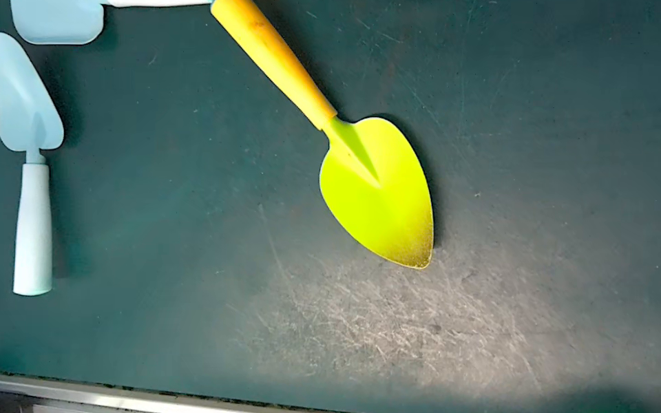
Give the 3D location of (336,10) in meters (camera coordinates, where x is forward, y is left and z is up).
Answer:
(0.320, -0.006, 0.124)

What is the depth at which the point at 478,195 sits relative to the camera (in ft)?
0.955

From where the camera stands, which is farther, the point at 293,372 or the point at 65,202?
the point at 65,202

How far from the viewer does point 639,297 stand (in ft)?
0.838

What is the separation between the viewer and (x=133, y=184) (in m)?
0.409

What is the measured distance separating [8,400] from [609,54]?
1.883ft

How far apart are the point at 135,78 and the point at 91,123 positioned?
0.059 m

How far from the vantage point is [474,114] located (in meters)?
0.287

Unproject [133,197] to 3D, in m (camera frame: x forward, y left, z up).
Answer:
(0.411, 0.158, 0.007)

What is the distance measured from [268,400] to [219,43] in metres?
0.257

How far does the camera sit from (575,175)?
0.869 feet

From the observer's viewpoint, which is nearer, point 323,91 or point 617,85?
point 617,85

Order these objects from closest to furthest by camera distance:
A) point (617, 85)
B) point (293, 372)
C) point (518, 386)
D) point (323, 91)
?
point (617, 85) < point (518, 386) < point (323, 91) < point (293, 372)

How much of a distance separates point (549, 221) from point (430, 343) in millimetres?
112

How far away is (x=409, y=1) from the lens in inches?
11.74

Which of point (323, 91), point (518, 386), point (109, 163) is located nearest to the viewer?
point (518, 386)

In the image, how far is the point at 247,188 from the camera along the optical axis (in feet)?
1.194

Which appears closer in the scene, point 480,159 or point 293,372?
point 480,159

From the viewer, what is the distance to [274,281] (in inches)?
14.28

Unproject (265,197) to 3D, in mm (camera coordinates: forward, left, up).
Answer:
(358, 45, 7)

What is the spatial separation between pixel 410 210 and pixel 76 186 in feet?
0.978

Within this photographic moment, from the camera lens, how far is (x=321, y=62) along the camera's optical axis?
0.328 meters

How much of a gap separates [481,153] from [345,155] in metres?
0.092
